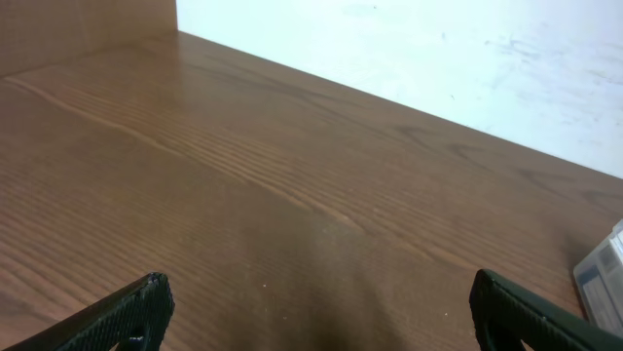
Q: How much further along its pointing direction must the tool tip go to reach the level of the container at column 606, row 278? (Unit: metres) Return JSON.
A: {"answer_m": 0.145}
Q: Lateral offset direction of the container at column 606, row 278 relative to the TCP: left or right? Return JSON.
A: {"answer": "right"}
